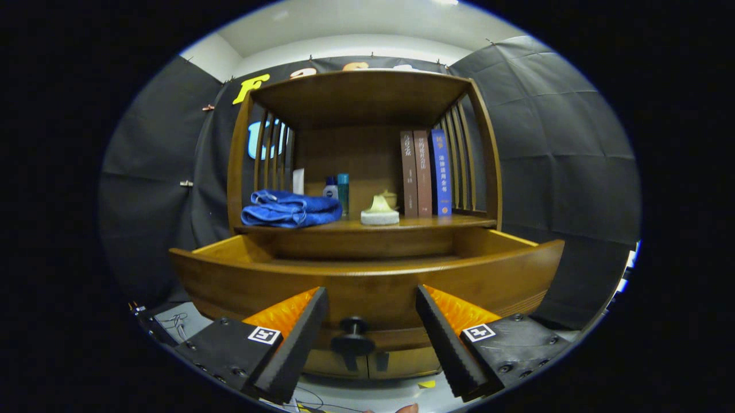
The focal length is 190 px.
Tell me which of point (x=451, y=82) and point (x=510, y=129) sits nearer to the lens.
point (x=451, y=82)
Seen from the camera, which is farther off, point (x=443, y=337) or point (x=343, y=136)?
point (x=343, y=136)
Distance between point (x=343, y=136) and point (x=451, y=82) please
Measure in cm.
44.6
Can you tell me which is farther away, point (x=286, y=87) or point (x=425, y=306)?
point (x=286, y=87)
Let me know the depth of point (x=506, y=194). Measure in cm.
78.5
If I drew a straight line from point (x=506, y=194) to point (x=425, y=306), how long would it be (cm)?
95.8
